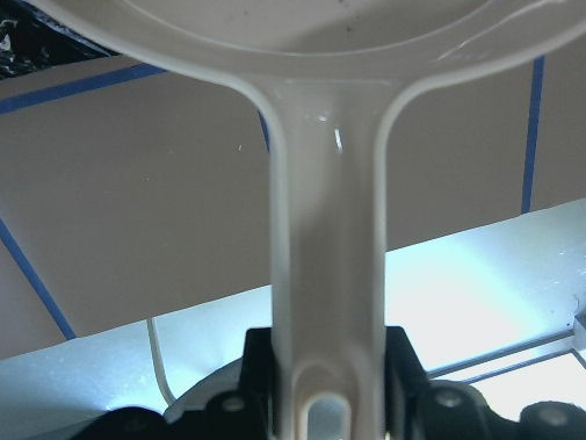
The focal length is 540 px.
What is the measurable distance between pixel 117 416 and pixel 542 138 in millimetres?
501

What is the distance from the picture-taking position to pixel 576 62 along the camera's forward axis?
1.552 feet

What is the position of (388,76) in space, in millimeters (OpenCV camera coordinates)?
(25, -39, 146)

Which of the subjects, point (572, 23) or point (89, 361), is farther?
point (89, 361)

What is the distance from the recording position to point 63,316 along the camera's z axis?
0.512 m

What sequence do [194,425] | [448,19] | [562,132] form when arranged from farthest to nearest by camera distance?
[562,132] → [448,19] → [194,425]

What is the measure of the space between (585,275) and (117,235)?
1.844 m

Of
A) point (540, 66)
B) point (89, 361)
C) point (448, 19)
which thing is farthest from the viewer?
point (89, 361)

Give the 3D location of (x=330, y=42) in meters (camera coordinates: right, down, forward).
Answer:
(0.013, -0.064, 0.196)

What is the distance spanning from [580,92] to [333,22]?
1.268 feet

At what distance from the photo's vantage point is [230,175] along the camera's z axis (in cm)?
46.5

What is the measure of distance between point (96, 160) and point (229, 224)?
0.126 meters

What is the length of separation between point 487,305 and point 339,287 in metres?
1.872

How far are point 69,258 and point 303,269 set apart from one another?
392 mm

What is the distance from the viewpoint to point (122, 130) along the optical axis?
16.64 inches

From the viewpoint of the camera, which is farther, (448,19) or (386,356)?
(448,19)

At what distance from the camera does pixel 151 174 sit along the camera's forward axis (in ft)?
1.472

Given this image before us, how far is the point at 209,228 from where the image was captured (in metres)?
0.490

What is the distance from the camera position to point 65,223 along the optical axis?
0.458 meters

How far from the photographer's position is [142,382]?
165.2 cm

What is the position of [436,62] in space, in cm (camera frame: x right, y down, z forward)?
(4.4, -4.8, 16.6)

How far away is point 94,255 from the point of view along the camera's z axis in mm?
482

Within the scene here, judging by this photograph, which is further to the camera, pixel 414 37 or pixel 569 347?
pixel 569 347
